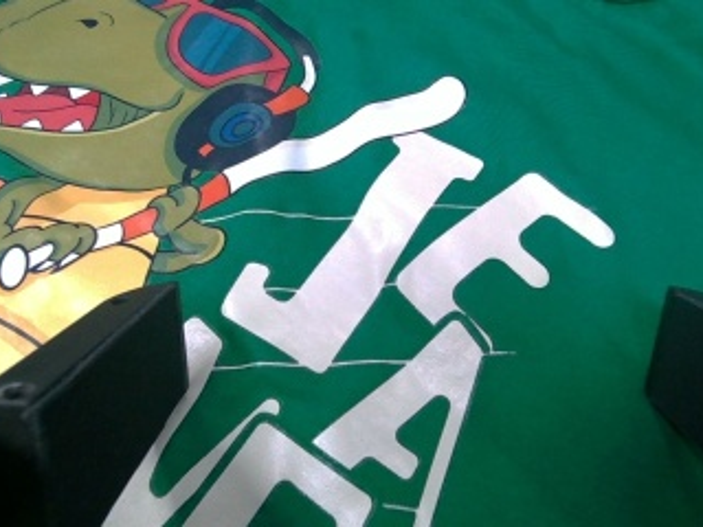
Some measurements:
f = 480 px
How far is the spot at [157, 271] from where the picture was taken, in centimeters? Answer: approx. 10.8 centimeters
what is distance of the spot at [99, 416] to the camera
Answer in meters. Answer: approx. 0.063 meters
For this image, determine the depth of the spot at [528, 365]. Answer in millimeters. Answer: approx. 95 millimeters
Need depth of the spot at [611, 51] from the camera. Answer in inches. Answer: approx. 5.3 inches
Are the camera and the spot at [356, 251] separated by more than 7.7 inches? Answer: no
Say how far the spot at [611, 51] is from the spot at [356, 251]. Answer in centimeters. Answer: approx. 9.8 centimeters
